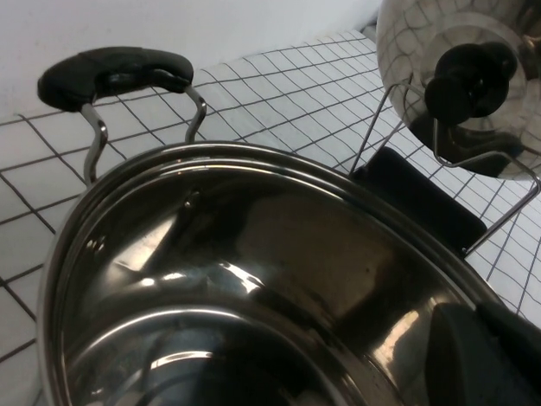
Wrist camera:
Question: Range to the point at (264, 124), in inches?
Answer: Around 25.4 inches

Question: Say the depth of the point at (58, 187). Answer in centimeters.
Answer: Around 39.9 centimeters

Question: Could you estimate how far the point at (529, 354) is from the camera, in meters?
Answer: Around 0.088 meters

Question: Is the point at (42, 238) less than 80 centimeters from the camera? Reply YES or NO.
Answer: YES

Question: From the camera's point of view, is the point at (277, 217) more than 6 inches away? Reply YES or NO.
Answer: YES

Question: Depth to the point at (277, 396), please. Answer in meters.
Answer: Around 0.314 meters

